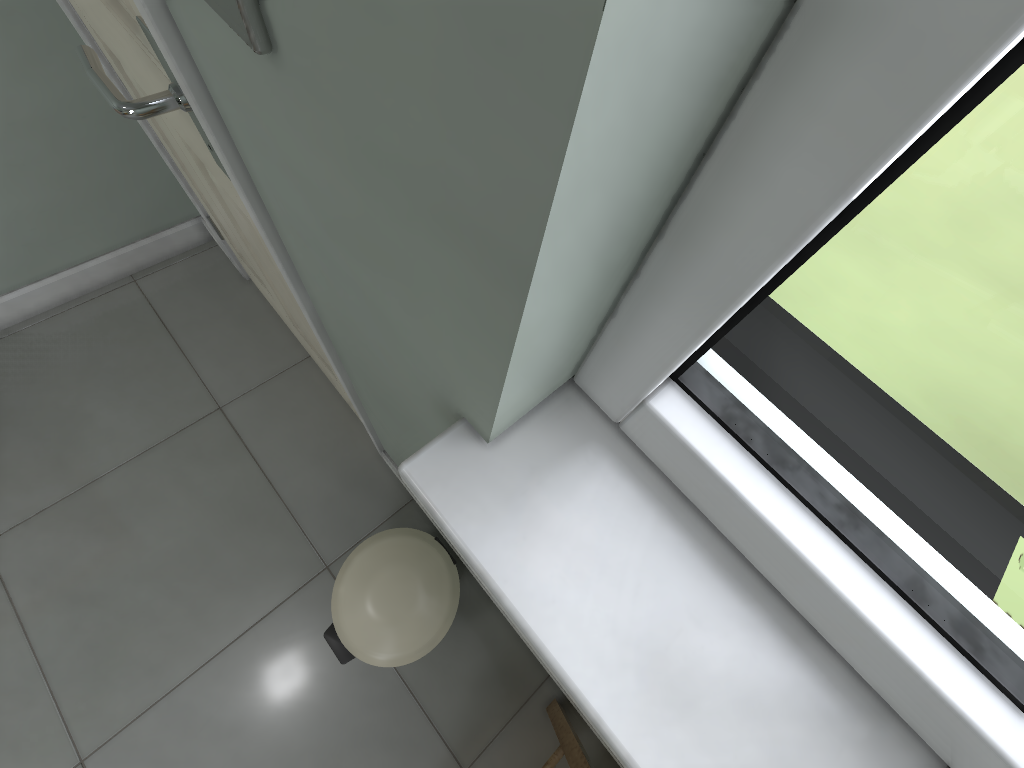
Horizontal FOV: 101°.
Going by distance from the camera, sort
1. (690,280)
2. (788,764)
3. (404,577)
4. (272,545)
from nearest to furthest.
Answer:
1. (690,280)
2. (788,764)
3. (404,577)
4. (272,545)

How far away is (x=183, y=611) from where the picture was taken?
42.52 inches

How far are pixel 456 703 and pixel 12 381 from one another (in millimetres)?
1592

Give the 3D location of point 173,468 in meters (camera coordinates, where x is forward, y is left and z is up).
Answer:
(1.220, 0.977, -0.244)

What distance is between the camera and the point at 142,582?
1.095 m

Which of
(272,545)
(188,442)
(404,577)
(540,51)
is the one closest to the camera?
(540,51)

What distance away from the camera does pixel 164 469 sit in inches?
47.88

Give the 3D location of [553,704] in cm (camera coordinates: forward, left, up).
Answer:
(107.7, -10.6, -81.6)

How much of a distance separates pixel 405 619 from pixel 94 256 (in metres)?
1.535

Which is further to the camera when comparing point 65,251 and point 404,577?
point 65,251

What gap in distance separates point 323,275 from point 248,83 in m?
0.182

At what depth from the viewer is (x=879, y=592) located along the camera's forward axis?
245mm

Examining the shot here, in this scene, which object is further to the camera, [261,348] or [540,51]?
[261,348]

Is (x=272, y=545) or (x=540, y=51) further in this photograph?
(x=272, y=545)

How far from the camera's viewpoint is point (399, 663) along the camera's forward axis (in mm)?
794

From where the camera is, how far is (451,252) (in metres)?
0.174

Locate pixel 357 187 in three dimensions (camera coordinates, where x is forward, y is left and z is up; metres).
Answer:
(0.212, 0.078, 0.099)

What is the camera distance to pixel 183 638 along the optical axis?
105.7cm

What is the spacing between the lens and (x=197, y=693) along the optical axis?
101.6cm

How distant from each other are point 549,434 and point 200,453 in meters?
1.340

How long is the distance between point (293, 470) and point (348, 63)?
51.68 inches

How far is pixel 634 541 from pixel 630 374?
0.377 ft

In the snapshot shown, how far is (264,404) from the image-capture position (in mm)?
1334
